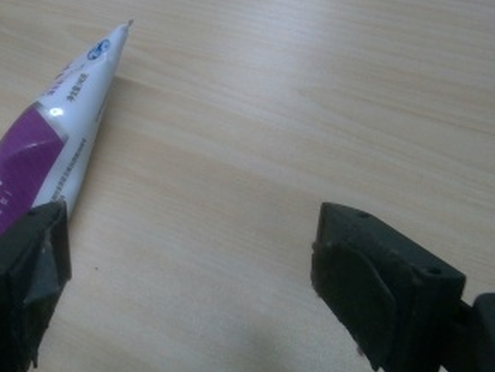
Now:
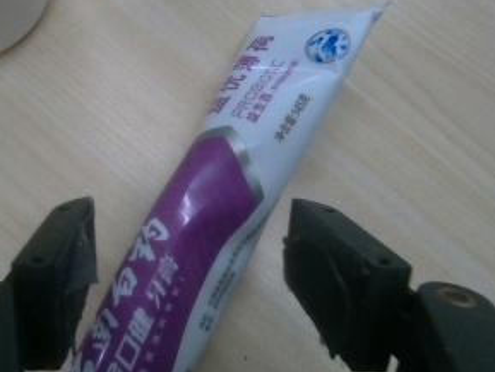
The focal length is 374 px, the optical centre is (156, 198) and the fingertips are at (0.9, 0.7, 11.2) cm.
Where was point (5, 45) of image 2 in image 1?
out of view
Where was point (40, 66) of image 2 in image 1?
out of view
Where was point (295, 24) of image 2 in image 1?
[83, 51]
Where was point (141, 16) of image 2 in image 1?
out of view
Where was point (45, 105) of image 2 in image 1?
out of view
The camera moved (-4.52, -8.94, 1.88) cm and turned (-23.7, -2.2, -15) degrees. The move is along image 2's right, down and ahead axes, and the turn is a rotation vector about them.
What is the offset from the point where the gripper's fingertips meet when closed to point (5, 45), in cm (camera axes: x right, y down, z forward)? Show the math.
Same point in image 1: out of view, so can't triangulate
Depth ≈ 13.3 cm
Right of the camera = (x − centre x) × depth ÷ focal length = (5 − 156) × 13.3 ÷ 374 = -5.4 cm
Down from the camera = (y − centre y) × depth ÷ focal length = (45 − 198) × 13.3 ÷ 374 = -5.4 cm
From the fingertips = (right, down, depth) − fingertips = (-5.4, -5.4, 13.3) − (0.9, 0.7, 11.2) = (-6.3, -6.1, 2.1) cm
If I closed now, would that point be between the fingertips? no
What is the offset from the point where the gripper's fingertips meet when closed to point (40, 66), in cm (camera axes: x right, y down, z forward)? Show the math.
Same point in image 1: out of view, so can't triangulate
Depth ≈ 13.8 cm
Right of the camera = (x − centre x) × depth ÷ focal length = (40 − 156) × 13.8 ÷ 374 = -4.3 cm
Down from the camera = (y − centre y) × depth ÷ focal length = (66 − 198) × 13.8 ÷ 374 = -4.9 cm
From the fingertips = (right, down, depth) − fingertips = (-4.3, -4.9, 13.8) − (0.9, 0.7, 11.2) = (-5.2, -5.6, 2.6) cm
If I closed now, would that point be between the fingertips? no
